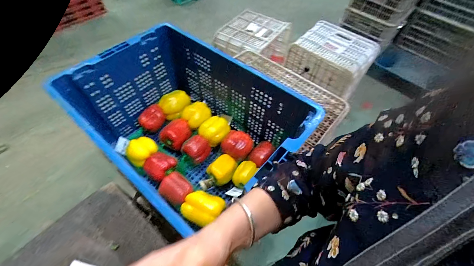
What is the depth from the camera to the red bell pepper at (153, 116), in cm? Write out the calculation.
Opposite edges: (142, 127), (162, 109)
Real size across the line of sight ~ 9.8 cm
Apparent size = sqrt((162 - 142)**2 + (127 - 109)**2) = 27 px
Focal length ~ 220 px
Depth = focal length * real size / apparent size = 220 * 9.8 / 27 = 79.9 cm
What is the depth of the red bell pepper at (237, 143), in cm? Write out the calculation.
Opposite edges: (224, 137), (250, 152)
Real size across the line of sight ~ 10.0 cm
Apparent size = sqrt((250 - 224)**2 + (152 - 137)**2) = 30 px
Depth = focal length * real size / apparent size = 220 * 10.0 / 30 = 73.3 cm
